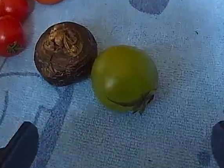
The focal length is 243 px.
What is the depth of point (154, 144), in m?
0.121
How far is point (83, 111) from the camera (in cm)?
13.6
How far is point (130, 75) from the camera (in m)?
0.116
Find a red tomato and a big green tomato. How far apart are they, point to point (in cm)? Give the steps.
Red tomato: pixel (6, 36), depth ≈ 14.7 cm
Big green tomato: pixel (124, 77), depth ≈ 11.5 cm
Offset across the image ≈ 8.1 cm
Depth offset = 14.7 - 11.5 = 3.2 cm
Distance = √(offset across the image² + depth offset²) = √(8.1² + 3.2²) = 8.7 cm
